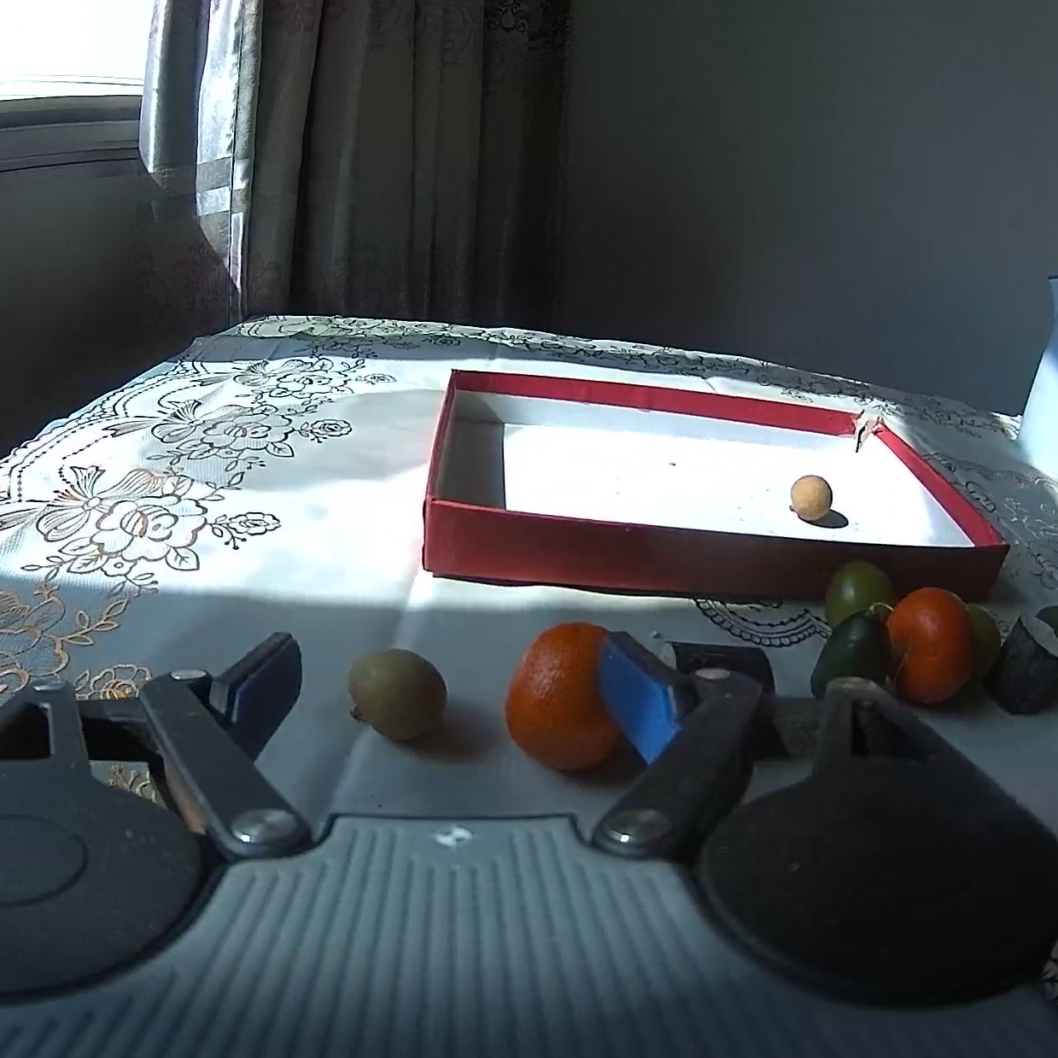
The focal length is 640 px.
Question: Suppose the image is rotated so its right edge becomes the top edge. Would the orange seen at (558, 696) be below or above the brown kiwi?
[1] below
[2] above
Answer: 2

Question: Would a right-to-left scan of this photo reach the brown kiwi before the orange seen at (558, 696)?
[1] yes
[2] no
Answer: 2

